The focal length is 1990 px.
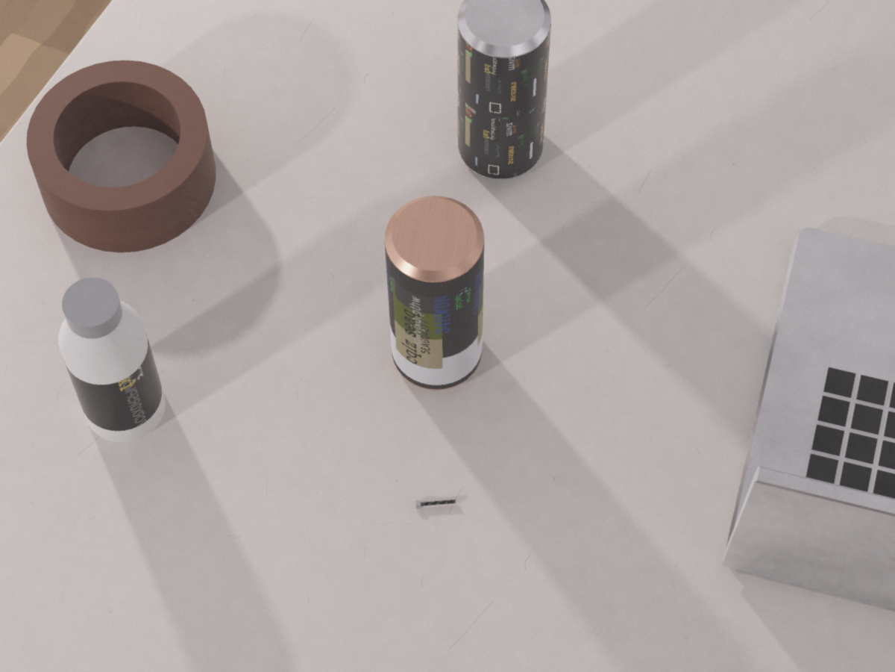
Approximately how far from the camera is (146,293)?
1.190m

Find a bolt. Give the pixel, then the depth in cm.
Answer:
(445, 502), 112.1 cm

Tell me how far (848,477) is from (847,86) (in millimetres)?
278

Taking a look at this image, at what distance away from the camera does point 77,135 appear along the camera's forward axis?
122.7cm

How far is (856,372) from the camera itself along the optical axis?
1.148 meters

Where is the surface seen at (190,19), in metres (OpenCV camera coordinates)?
(-0.166, -0.205, 1.287)

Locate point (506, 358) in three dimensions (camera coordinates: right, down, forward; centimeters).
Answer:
(3.4, 1.3, 116.8)

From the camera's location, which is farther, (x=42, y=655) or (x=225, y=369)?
(x=225, y=369)

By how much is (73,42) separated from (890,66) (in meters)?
1.266

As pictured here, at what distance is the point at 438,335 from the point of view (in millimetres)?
1095

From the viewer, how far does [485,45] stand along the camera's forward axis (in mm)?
1111

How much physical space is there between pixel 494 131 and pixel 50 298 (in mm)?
283

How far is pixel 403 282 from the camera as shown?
1.055 m

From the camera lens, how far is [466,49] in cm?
112.3

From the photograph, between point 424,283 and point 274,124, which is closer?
point 424,283

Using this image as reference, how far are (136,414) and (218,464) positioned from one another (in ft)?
0.182

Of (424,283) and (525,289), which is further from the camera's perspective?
(525,289)

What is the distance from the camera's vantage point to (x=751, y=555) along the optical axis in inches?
41.38
